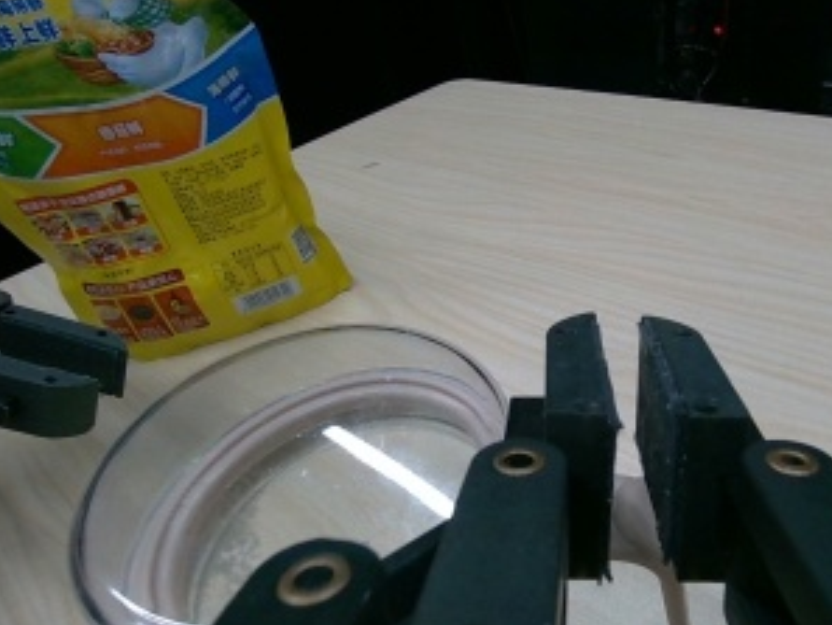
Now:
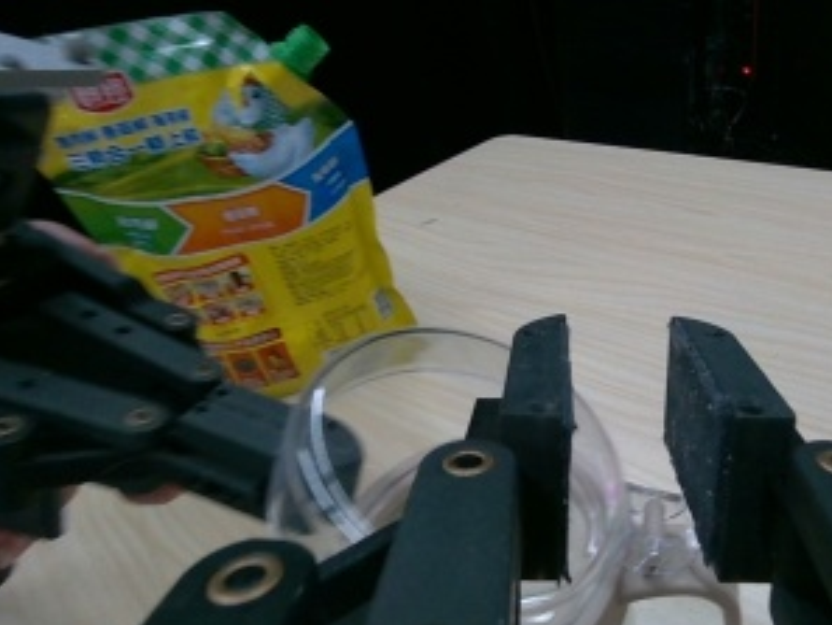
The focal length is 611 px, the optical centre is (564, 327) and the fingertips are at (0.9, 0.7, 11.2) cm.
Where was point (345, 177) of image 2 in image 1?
[250, 93]
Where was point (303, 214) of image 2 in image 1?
[200, 134]
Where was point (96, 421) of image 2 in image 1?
out of view
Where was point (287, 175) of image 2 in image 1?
[175, 84]
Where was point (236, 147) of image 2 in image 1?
[107, 46]
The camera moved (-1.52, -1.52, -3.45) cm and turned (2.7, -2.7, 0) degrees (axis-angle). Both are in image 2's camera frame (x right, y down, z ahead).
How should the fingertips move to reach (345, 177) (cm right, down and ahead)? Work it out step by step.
Same point in image 1: (250, 93)
Lens distortion: small
Without the rotation = (250, 93) rotated by (-2.7, 2.7, 0) degrees = (290, 130)
Shift in x = 290 − 345 = -55 px
Pixels from centre = 290 − 564 = -274 px
Depth = (focal length × move right − pixels from centre × move ahead) ÷ shift = (611 × (-1.52) − (-274) × (-3.45)) ÷ (-55) = (-928.72 − 945.3) ÷ (-55) = -1874.02 ÷ (-55) = 34.1 cm
Right of the camera = (x − centre x) × depth ÷ focal length = (345 − 564) × 34.1 ÷ 611 = -12.2 cm
Down from the camera = (y − centre y) × depth ÷ focal length = (177 − 327) × 34.1 ÷ 611 = -8.4 cm
Offset = (right, down, depth) − fingertips = (-12.2, -8.4, 34.1) − (0.9, 0.7, 11.2) = (-13.1, -9.1, 22.9) cm
Would closing now pinch that exact spot? no
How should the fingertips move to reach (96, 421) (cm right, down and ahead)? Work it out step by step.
Same point in image 1: out of view, so can't triangulate
Estimated depth ≈ 12.6 cm
Right of the camera ≈ -9.8 cm
Down from the camera ≈ 2.0 cm
Offset = (right, down, depth) − fingertips = (-9.8, 2.0, 12.6) − (0.9, 0.7, 11.2) = (-10.7, 1.3, 1.4) cm
Would closing now pinch that exact spot? no
